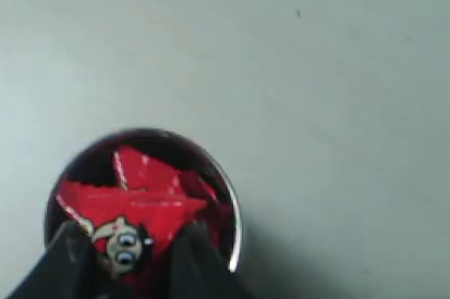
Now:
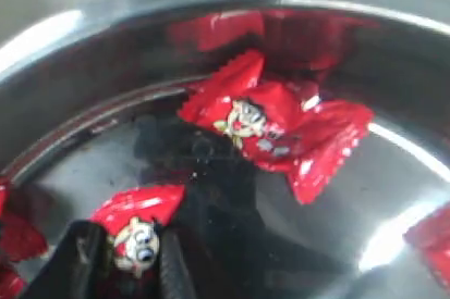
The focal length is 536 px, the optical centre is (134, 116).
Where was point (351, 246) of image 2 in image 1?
out of view
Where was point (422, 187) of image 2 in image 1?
out of view
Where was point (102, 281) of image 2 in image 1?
on the gripper
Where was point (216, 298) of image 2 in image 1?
on the gripper
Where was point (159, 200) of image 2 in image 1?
moved
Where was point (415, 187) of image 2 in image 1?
out of view
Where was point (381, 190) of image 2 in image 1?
out of view
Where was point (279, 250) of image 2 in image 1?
out of view
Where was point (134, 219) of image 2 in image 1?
moved
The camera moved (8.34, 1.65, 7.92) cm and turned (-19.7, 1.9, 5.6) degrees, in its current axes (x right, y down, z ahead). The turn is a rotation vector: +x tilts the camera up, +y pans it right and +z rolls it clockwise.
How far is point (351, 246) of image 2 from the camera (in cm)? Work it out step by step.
In image 1: out of view, so can't triangulate
Estimated depth: about 14.7 cm
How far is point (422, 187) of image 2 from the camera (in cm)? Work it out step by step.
In image 1: out of view, so can't triangulate
Estimated depth: about 14.5 cm
